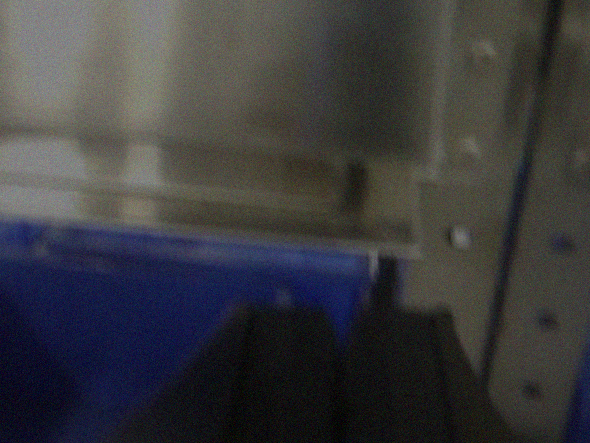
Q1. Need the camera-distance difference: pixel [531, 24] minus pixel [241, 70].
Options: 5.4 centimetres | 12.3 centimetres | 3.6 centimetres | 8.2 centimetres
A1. 12.3 centimetres

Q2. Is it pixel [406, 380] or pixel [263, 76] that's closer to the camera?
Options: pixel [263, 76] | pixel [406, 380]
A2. pixel [406, 380]

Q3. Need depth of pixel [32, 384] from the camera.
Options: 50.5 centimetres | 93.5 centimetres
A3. 93.5 centimetres

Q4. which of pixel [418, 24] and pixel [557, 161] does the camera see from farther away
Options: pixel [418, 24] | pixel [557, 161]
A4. pixel [557, 161]

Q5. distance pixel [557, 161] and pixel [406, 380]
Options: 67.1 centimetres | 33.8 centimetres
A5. 33.8 centimetres

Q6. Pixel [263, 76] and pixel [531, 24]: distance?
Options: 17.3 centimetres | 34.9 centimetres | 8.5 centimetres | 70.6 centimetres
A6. 17.3 centimetres

